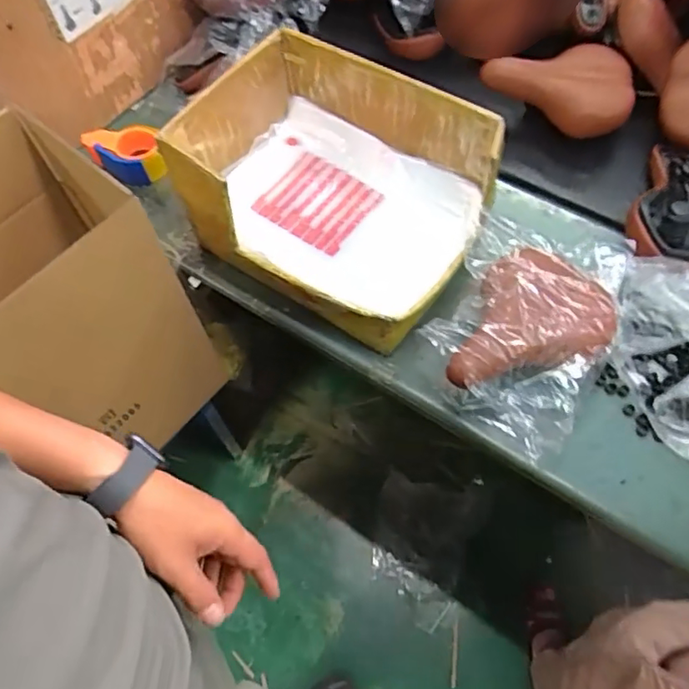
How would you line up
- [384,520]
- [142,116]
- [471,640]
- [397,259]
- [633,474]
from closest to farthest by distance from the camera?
1. [633,474]
2. [397,259]
3. [142,116]
4. [471,640]
5. [384,520]

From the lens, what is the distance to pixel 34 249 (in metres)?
1.009

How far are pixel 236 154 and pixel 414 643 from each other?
1091 mm

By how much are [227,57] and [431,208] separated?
47.5 cm

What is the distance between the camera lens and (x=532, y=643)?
4.169 feet

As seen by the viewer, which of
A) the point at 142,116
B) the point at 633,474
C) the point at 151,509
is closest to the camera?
the point at 151,509

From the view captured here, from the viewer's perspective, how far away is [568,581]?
4.232 feet

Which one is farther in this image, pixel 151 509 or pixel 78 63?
pixel 78 63

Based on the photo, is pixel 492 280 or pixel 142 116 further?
pixel 142 116

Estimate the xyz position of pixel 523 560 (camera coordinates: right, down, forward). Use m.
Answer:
(0.407, 0.493, 1.319)

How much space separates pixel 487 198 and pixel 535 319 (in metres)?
0.206

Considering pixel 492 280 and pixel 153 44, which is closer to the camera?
pixel 492 280

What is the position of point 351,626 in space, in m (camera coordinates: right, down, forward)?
(0.016, 0.647, 1.327)

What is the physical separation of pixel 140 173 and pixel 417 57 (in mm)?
566

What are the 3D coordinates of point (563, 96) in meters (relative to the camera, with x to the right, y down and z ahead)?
(0.372, -0.422, 0.985)

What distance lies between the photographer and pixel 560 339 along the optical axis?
740 mm

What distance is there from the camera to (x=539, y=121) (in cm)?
103.9

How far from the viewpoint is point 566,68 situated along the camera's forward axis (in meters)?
1.004

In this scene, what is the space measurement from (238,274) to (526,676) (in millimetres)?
1051

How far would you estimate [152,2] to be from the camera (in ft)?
3.380

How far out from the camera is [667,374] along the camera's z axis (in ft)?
2.706

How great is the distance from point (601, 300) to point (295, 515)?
0.955 metres

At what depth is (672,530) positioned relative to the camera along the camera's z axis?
0.741 meters
